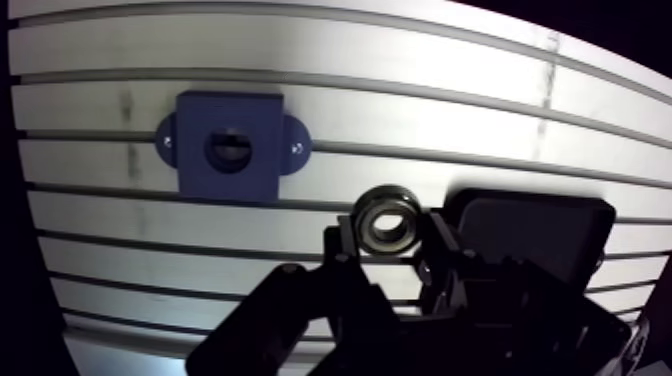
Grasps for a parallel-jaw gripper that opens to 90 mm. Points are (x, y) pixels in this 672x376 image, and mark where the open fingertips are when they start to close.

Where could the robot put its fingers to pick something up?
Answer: [[555, 214], [573, 185]]

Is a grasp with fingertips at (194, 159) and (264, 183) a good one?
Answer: No

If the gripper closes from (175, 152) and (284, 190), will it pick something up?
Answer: Yes

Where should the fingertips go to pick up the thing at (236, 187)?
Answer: [[174, 139], [292, 145]]

